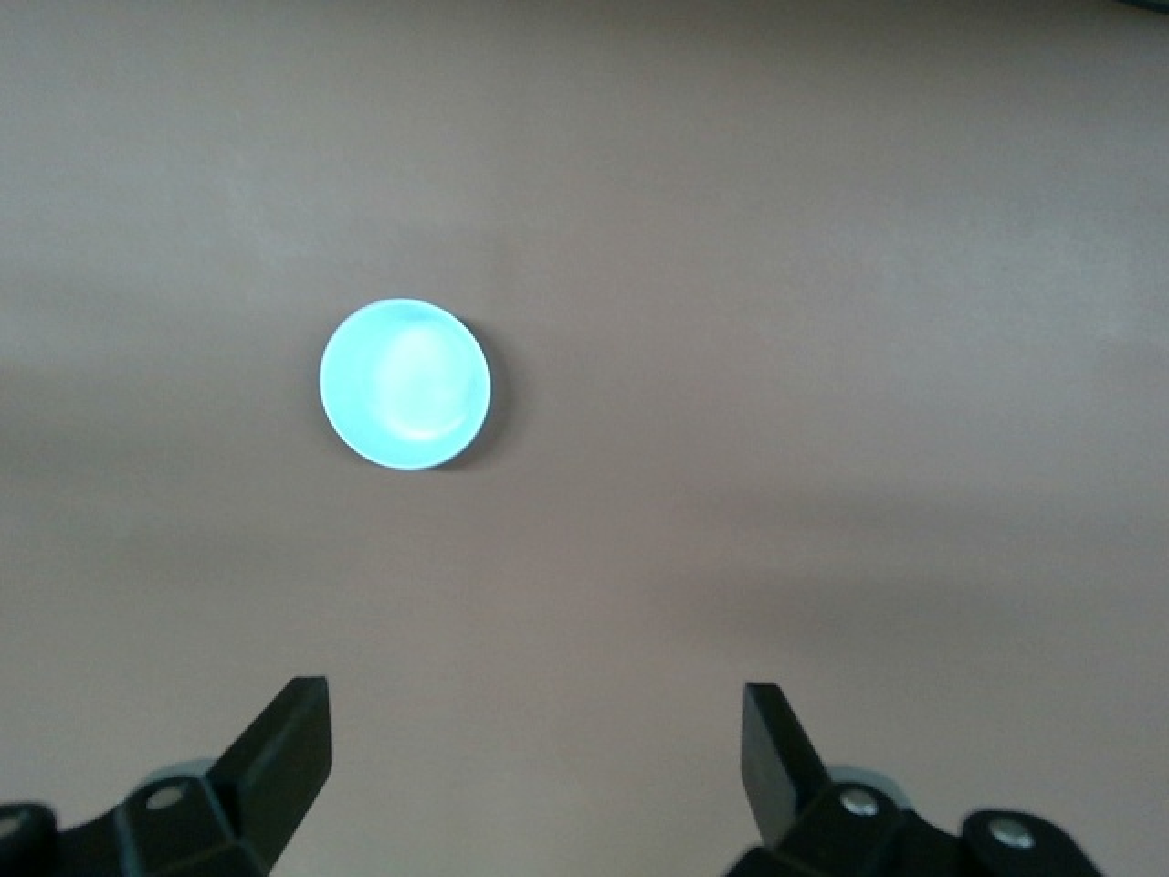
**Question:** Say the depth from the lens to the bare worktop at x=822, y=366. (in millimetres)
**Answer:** Approximately 540 mm.

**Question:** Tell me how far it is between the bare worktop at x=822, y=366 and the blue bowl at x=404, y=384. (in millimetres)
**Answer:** Approximately 319 mm.

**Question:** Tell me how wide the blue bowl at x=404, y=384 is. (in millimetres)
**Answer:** Approximately 121 mm.

